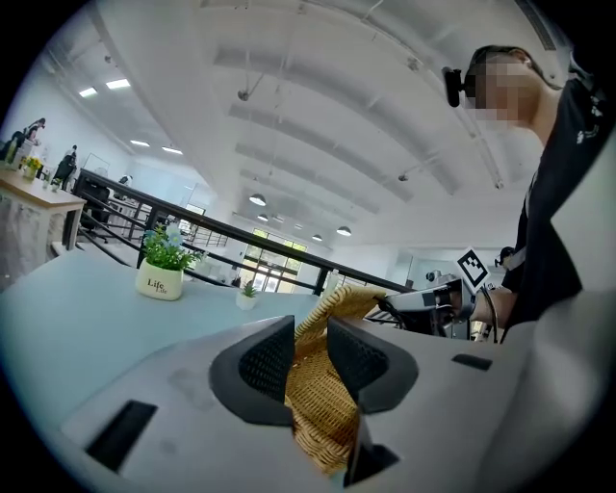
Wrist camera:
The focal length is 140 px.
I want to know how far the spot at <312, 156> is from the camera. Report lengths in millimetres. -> The camera is 3533 millimetres from the spot at <312, 156>.
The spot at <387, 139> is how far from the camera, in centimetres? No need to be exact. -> Roughly 228 centimetres from the viewpoint.
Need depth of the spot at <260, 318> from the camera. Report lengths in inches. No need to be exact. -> Looks like 16 inches.
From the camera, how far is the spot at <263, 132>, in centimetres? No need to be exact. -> It's roughly 302 centimetres from the lens.
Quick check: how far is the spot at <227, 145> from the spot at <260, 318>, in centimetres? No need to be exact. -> Roughly 479 centimetres.
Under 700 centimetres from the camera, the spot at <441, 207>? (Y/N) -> Y
